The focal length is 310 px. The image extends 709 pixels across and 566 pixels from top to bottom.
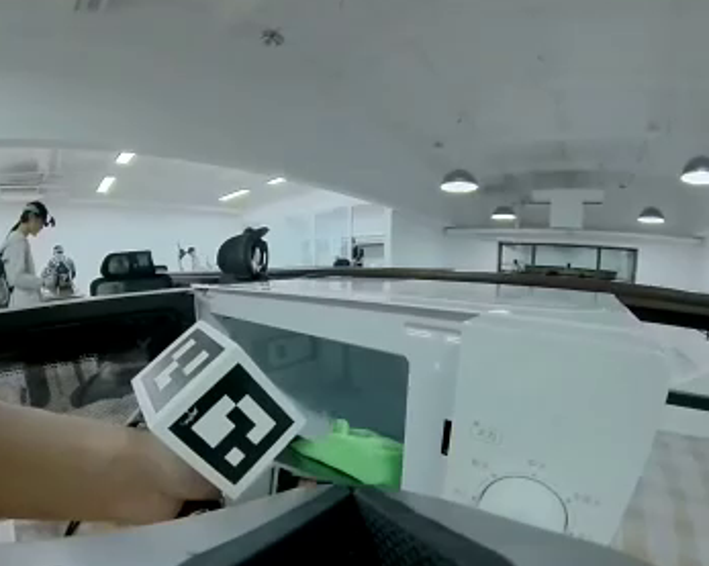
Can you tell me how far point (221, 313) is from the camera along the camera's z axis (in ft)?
1.096

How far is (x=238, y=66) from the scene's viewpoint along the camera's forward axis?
3037 millimetres

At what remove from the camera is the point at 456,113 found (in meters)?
4.486

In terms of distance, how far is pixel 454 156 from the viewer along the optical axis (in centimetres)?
580.9

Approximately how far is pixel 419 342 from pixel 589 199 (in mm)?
7071

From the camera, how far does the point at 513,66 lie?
3.311 metres

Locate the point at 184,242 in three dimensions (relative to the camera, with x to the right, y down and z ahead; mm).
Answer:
(-4497, -1197, 7732)

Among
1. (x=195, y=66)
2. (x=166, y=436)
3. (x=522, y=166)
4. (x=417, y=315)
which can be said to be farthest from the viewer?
(x=522, y=166)

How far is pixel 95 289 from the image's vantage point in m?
1.628

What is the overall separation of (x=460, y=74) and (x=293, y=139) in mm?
2331

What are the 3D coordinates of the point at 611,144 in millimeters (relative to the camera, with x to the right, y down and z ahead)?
(4335, -2540, 4308)

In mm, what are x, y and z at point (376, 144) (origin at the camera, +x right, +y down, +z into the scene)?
(359, -2258, 4920)

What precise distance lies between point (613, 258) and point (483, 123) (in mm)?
4654

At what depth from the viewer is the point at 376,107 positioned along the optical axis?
441.6cm

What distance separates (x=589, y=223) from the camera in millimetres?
5915

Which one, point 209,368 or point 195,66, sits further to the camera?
point 195,66

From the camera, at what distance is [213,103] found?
309.8 cm

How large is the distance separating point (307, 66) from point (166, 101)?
1682 millimetres

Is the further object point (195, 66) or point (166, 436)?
point (195, 66)

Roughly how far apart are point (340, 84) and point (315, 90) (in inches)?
14.75

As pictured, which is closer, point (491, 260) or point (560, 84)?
point (560, 84)

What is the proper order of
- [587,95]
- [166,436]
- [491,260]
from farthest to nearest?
[491,260], [587,95], [166,436]

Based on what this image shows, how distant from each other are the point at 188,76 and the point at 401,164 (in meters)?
3.726
